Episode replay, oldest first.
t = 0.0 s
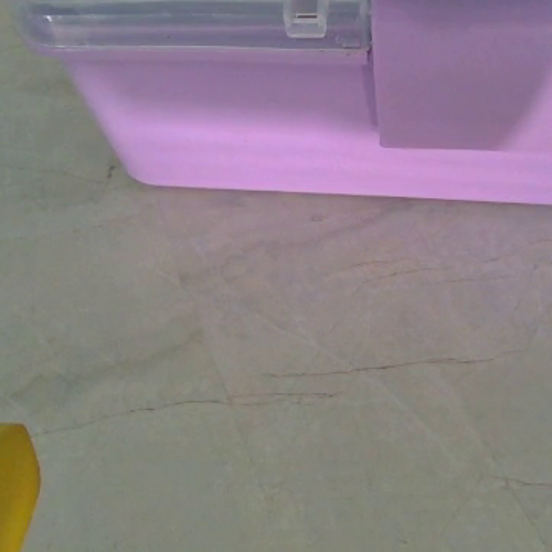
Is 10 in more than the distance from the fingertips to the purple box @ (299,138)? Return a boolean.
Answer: True
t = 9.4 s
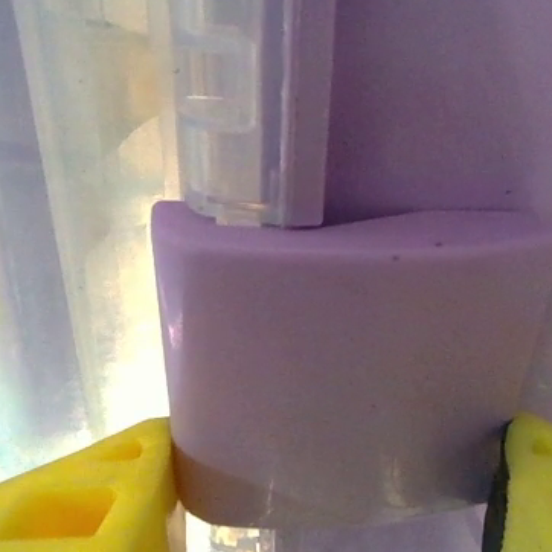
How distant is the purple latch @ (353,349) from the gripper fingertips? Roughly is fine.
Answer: About 1 in.
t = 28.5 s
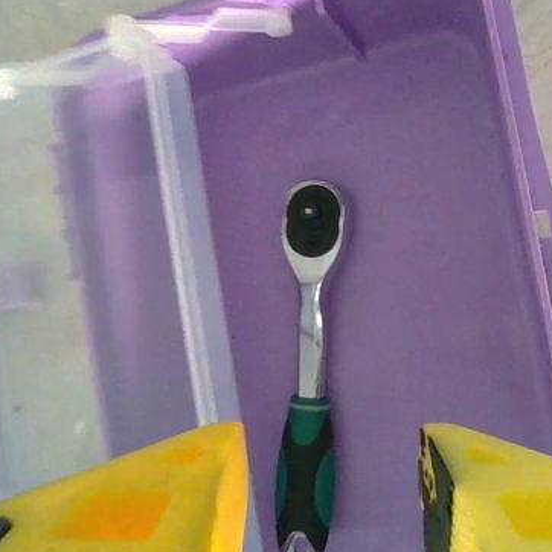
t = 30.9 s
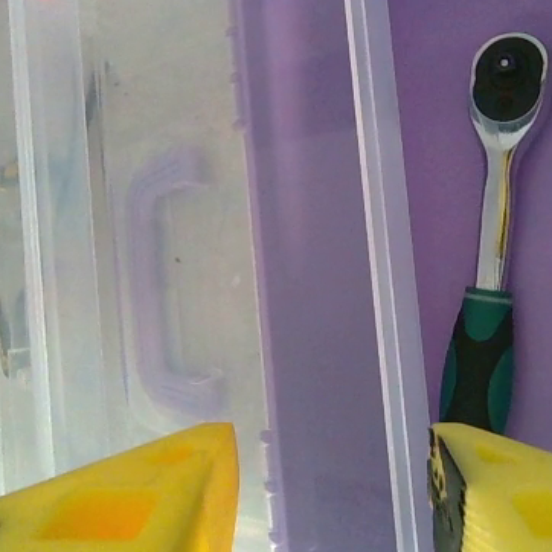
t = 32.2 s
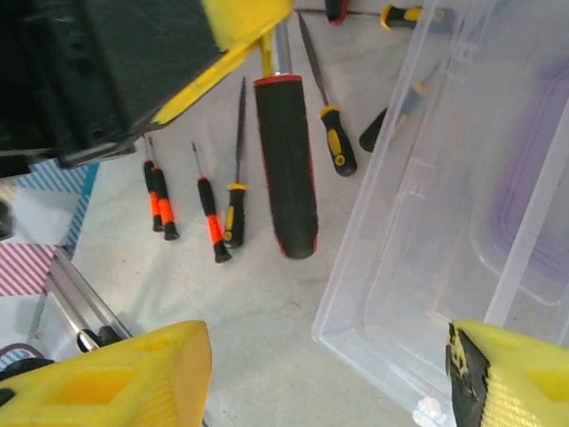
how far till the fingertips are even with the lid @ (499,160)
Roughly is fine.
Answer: About 7 in.
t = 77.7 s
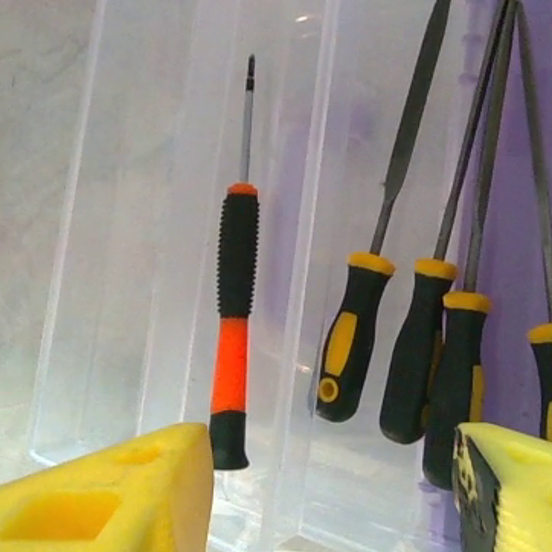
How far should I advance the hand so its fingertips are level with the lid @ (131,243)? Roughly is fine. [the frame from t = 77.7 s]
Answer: About 12 in.
